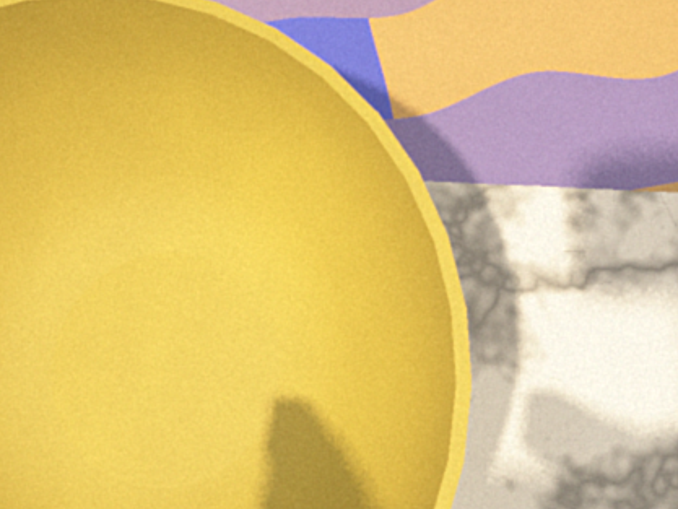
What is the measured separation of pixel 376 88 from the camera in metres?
0.178

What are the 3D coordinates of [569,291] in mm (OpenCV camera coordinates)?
(68, 11, 154)

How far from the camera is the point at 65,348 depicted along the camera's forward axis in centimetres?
17.1

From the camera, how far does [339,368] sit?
0.151 metres

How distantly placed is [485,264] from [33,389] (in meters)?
0.139

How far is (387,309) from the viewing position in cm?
13.7

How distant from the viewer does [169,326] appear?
0.167 metres

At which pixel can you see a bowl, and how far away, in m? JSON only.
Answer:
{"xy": [158, 337], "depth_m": 0.167}

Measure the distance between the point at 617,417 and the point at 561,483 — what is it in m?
0.025

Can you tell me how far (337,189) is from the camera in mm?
143

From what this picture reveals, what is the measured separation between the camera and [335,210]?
0.147m

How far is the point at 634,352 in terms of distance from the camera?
148 millimetres

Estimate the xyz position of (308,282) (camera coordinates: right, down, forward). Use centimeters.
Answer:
(-0.9, 0.8, 15.9)
